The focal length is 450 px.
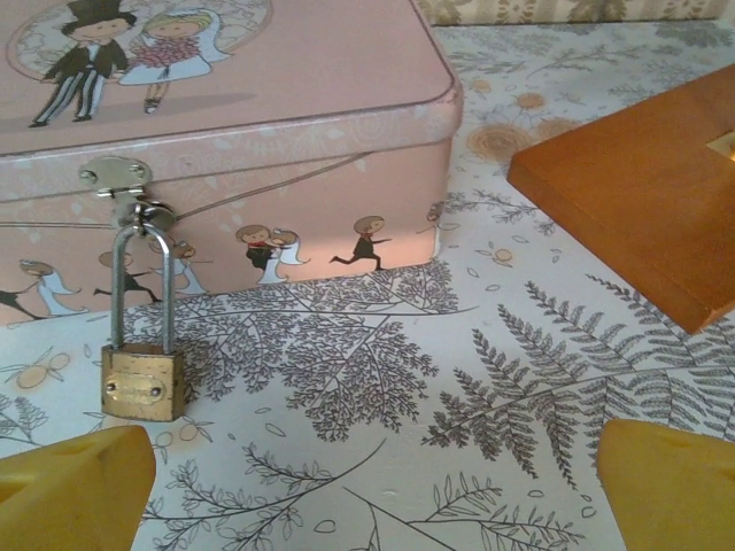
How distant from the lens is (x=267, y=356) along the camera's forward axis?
0.19 metres

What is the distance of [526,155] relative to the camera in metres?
0.24

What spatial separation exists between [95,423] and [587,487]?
183 millimetres

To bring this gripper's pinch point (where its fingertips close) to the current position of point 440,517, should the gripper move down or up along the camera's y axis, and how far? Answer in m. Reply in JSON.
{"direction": "down", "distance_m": 0.045}

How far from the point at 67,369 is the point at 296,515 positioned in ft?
0.39

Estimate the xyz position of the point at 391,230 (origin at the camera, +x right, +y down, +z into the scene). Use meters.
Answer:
(0.009, -0.019, 0.194)

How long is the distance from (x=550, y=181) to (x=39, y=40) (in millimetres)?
247

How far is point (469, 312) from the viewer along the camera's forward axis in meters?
0.20

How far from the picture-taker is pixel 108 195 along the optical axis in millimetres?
156

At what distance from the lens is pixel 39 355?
0.19m

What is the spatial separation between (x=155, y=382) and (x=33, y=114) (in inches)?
4.16

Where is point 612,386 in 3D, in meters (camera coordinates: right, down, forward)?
(0.095, 0.044, 0.174)

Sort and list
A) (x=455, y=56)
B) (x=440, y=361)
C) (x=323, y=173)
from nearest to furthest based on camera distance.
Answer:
(x=323, y=173) < (x=440, y=361) < (x=455, y=56)

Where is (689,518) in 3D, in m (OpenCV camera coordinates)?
(0.050, 0.038, 0.069)

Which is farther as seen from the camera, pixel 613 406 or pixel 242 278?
pixel 242 278

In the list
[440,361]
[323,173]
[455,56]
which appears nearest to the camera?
[323,173]

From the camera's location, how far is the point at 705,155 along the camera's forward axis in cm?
23.4

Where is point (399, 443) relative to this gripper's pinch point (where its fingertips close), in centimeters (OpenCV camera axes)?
(0.9, 2.6, 7.1)

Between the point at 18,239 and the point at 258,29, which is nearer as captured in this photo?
the point at 18,239

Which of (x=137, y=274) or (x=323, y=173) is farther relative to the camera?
(x=137, y=274)

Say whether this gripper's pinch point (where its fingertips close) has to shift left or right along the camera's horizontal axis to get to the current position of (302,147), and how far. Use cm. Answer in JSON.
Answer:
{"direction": "left", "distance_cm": 2.5}

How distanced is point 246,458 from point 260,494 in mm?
14

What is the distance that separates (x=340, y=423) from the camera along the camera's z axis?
6.68 inches

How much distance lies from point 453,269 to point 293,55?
0.12 m

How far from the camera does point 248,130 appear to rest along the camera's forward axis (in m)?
0.15

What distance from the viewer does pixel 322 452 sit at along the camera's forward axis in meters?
0.16

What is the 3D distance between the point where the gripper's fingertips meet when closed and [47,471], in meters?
0.06
